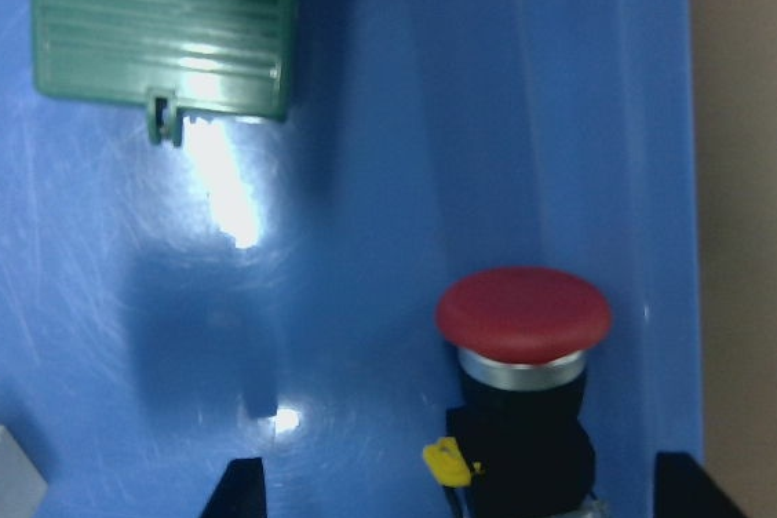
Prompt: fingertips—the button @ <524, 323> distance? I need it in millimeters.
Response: 48

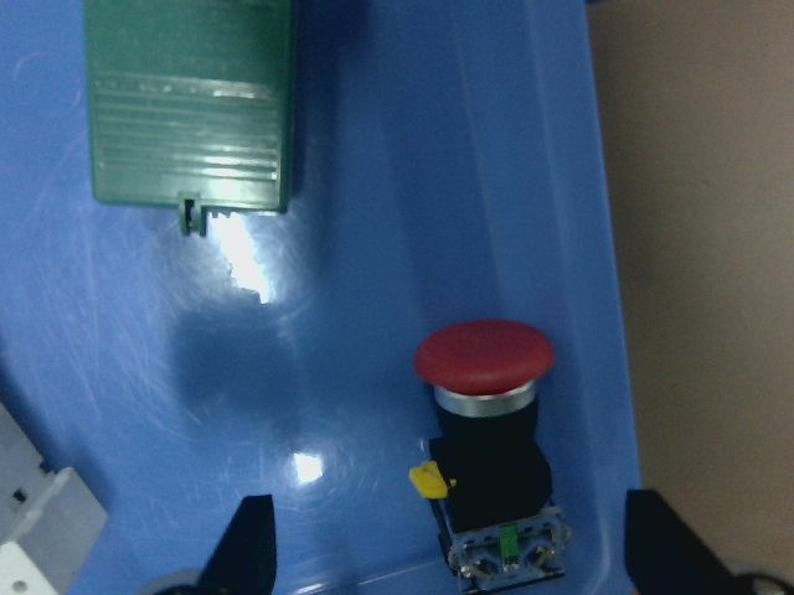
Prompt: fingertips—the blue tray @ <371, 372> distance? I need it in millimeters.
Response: 45

